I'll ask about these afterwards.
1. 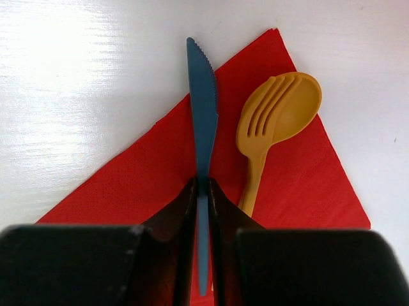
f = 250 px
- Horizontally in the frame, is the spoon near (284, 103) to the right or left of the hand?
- Right.
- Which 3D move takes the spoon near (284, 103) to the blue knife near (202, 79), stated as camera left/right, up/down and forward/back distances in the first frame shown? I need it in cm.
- Left by 4.2 centimetres, up by 1.0 centimetres, back by 0.7 centimetres.
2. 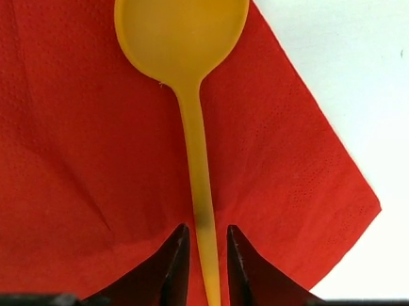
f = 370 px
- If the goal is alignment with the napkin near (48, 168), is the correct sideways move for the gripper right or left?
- Left.
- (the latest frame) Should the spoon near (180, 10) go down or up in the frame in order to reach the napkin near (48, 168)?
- Down.
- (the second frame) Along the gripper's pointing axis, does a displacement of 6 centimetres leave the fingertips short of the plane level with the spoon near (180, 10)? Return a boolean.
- False
